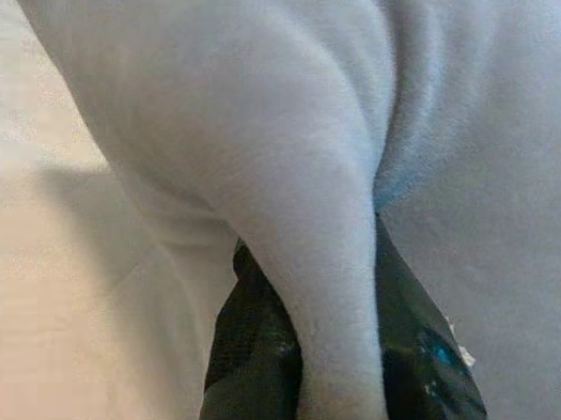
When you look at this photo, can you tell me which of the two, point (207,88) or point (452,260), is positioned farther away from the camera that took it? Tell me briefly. It's point (452,260).
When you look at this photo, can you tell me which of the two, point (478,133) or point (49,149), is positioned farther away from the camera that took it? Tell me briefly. It's point (49,149).
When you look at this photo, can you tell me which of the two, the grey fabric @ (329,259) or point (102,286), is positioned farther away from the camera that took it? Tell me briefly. It's point (102,286).
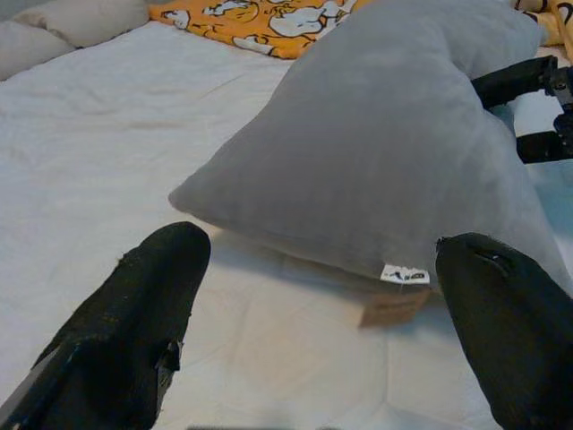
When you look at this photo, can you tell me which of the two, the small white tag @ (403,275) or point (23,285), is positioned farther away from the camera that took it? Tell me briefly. It's point (23,285).
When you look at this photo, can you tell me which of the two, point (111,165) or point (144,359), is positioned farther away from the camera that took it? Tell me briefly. It's point (111,165).
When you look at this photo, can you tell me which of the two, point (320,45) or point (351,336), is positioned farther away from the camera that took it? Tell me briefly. It's point (320,45).
